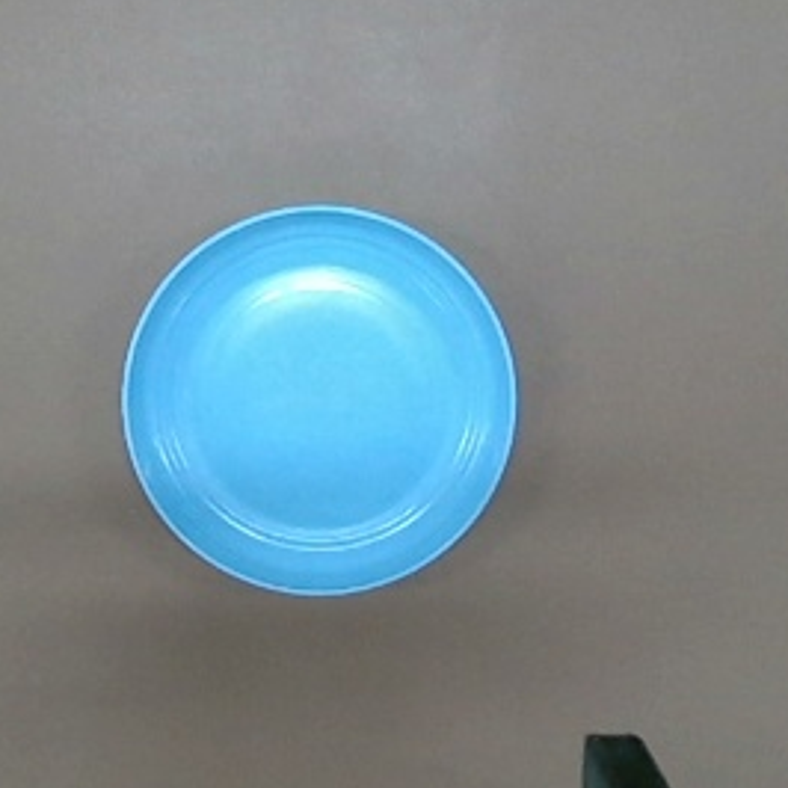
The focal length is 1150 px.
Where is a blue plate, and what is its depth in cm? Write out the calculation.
Pixel: (321, 371)
Edge pixels: (122, 401), (513, 401)
Size in pixels = 513 − 122 = 391 px
True size ≈ 19.8 cm
Distance from the camera = focal length × true size ÷ size in pixels = 1150 × 19.8 ÷ 391 = 58.2 cm
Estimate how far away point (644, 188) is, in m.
0.595
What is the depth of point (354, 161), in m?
0.593
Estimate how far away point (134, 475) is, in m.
0.605
